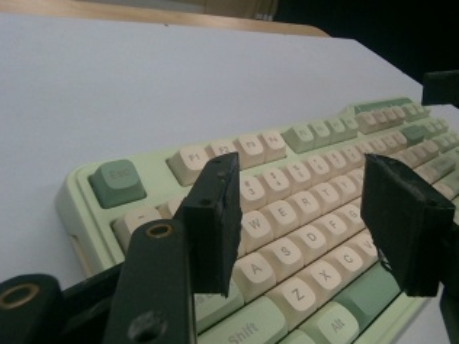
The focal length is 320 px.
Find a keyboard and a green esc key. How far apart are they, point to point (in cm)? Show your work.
Keyboard: at (315, 296), depth ≈ 13.6 cm
Green esc key: at (115, 180), depth ≈ 13.5 cm
Offset in the image plane ≈ 10.0 cm
Depth offset = 13.6 − 13.5 = 0.1 cm
Straight-line distance = √(offset in the image plane² + depth offset²) = √(10.0² + 0.1²) = 10.0 cm
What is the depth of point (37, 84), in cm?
21.9
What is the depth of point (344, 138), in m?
0.25
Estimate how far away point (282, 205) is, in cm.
16.8
